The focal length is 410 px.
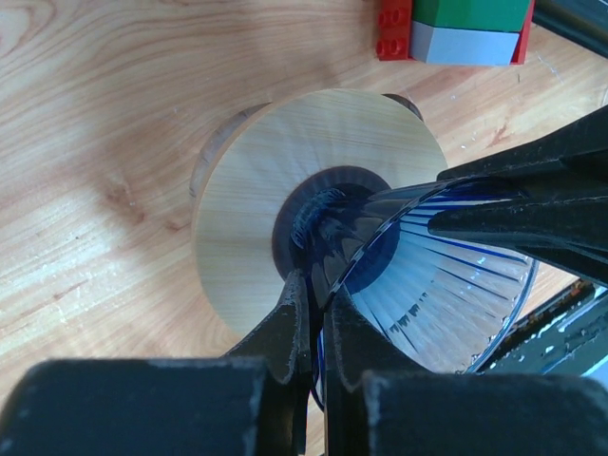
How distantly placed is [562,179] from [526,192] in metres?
0.012

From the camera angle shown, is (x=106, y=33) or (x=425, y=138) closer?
(x=425, y=138)

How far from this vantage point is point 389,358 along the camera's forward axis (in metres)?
0.076

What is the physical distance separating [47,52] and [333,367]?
0.718ft

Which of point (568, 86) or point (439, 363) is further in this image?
point (568, 86)

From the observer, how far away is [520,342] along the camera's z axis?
436mm

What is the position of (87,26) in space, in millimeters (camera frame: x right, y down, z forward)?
(-107, -100, 209)

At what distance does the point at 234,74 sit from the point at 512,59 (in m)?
0.186

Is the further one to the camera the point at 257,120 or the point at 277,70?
the point at 277,70

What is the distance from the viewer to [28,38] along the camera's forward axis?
0.663ft

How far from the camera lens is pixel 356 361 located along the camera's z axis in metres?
0.074

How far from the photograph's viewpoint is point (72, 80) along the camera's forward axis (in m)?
0.214

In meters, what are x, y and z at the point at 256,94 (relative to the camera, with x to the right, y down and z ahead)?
(-0.029, -0.080, 0.249)

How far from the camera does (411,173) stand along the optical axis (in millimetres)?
177

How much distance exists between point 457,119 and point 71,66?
0.253 metres

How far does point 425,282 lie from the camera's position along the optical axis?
17.1 cm

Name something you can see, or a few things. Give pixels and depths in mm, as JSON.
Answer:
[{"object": "dripper", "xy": [445, 285], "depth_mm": 167}]

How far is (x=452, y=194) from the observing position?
133 millimetres
